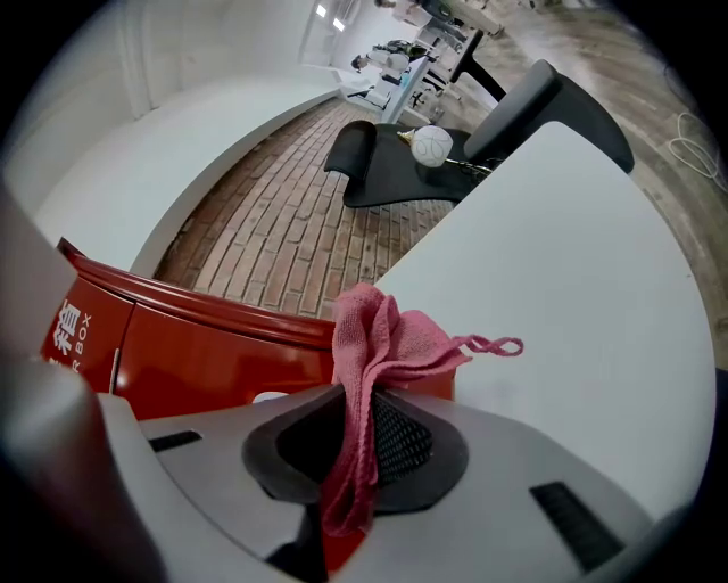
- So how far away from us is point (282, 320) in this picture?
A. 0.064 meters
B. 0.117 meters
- B.
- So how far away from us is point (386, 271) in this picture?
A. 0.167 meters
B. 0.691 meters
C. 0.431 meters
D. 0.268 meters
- B.
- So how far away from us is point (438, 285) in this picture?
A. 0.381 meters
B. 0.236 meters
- B.
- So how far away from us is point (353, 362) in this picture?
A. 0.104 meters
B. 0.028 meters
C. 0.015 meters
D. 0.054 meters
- A.
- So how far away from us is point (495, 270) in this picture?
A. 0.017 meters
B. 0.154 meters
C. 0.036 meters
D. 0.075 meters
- B.
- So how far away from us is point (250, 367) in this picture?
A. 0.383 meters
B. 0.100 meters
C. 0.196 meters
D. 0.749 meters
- B.
